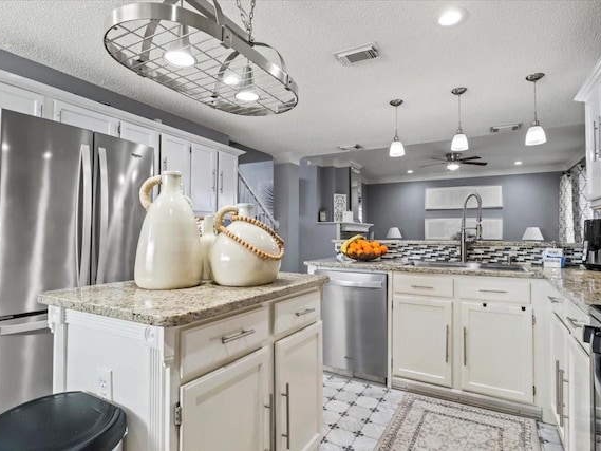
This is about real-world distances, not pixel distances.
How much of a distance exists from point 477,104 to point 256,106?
252 cm

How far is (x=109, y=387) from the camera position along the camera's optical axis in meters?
1.03

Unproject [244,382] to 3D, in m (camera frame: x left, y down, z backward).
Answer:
(0.19, 0.53, -1.18)

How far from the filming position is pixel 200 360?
1.01m

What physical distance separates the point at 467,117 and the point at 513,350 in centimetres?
240

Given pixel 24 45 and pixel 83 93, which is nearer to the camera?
pixel 24 45

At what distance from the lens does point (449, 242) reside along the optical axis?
3.10 m

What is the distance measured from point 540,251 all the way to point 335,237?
3350 mm

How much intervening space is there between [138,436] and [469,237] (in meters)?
3.08

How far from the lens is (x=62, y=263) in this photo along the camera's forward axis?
6.23 ft

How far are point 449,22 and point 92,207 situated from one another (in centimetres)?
232

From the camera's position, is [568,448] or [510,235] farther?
[510,235]

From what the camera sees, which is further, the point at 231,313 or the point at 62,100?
the point at 62,100

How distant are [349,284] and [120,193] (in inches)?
68.4

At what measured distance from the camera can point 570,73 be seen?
2593mm

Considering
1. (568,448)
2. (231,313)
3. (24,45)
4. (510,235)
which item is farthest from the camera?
(510,235)

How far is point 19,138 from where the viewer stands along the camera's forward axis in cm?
176

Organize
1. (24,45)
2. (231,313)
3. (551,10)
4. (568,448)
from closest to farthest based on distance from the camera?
(231,313)
(568,448)
(551,10)
(24,45)

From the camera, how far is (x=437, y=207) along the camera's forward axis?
8.23m

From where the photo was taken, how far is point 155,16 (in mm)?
994

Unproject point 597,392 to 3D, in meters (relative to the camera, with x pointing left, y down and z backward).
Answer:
(-0.94, 0.53, -1.09)

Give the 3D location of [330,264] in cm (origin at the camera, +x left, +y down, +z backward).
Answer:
(-24, 32, -285)

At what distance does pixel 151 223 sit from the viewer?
1212 mm
